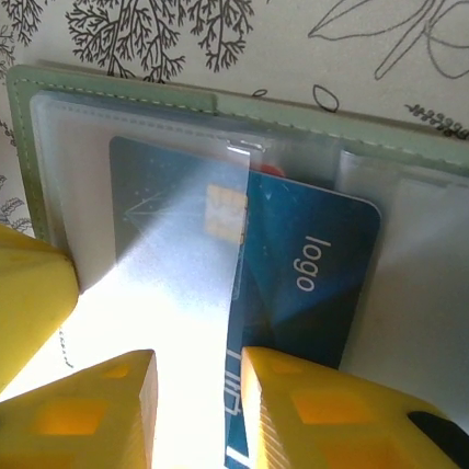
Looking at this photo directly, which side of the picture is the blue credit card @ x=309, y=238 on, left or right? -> right
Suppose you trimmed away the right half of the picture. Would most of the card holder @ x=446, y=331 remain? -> no
